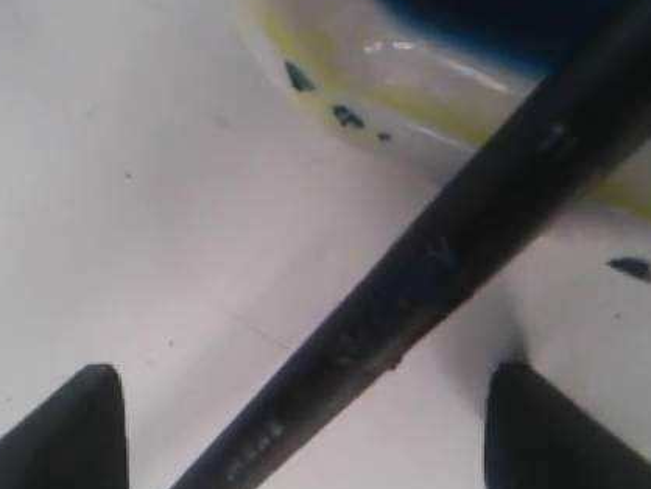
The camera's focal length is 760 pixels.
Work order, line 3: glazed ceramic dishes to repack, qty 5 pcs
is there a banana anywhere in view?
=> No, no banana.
What's the depth to point (147, 106)?
=> about 141 millimeters
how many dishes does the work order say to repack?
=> 5 pcs
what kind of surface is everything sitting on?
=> A plain white surface with a few small dark specks.
Is the separation between point (337, 362) and the camera under 200 millimeters? Reply YES or NO.
=> YES
Camera-to-point at (486, 209) range?
=> about 90 millimeters
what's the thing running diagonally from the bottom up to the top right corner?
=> It's a long dark stick or rod with faint worn lettering on it.
